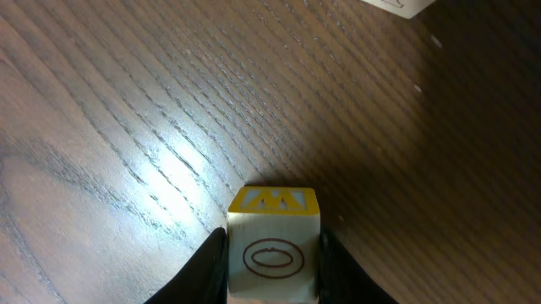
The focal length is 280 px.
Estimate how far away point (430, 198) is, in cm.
10.9
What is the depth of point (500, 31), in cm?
9.7
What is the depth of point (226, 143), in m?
0.113
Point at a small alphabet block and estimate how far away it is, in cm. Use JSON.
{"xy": [274, 252], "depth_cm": 8.6}
